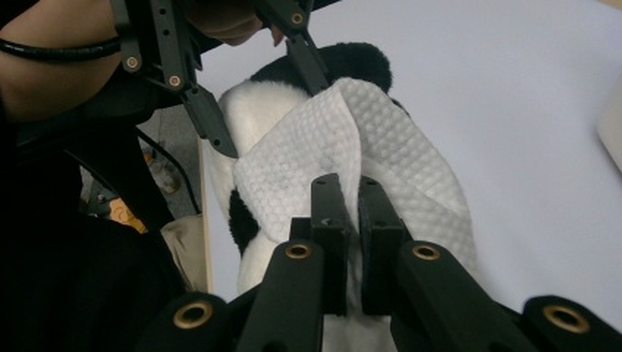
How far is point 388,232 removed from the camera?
74mm

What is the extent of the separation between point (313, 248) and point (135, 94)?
1.455 feet

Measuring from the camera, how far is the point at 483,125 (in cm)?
30.5

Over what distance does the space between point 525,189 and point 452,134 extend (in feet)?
0.269

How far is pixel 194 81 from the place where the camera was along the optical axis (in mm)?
178

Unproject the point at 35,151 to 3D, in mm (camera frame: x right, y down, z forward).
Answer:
(-363, -32, 418)

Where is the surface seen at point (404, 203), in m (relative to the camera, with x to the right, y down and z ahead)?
(0.030, 0.009, 0.101)

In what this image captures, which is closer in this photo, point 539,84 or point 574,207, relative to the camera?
point 574,207

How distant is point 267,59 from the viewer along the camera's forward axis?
1.562 feet

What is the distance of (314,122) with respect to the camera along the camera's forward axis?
0.109m

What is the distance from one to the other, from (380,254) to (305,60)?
12.9 centimetres

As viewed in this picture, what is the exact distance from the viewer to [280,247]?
0.070 metres

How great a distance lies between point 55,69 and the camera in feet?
0.989

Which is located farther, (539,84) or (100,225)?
(100,225)

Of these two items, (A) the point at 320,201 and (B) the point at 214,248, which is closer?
(A) the point at 320,201

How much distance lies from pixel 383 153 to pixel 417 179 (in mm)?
14

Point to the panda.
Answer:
(257, 110)

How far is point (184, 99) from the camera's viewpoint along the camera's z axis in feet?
0.585

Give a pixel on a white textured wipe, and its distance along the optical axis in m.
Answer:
(352, 138), 0.096 m
